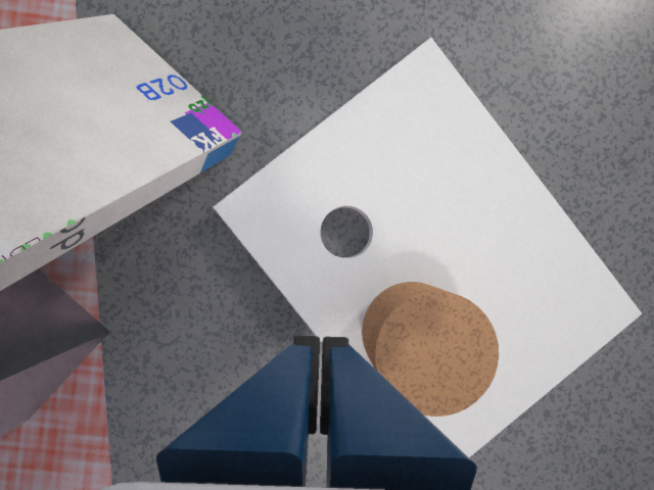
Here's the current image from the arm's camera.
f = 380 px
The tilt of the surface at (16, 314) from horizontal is 90°.
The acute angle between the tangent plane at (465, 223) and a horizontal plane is 0°.
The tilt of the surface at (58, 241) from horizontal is 90°.
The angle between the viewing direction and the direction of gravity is 3°.
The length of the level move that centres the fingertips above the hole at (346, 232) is 4 centimeters.
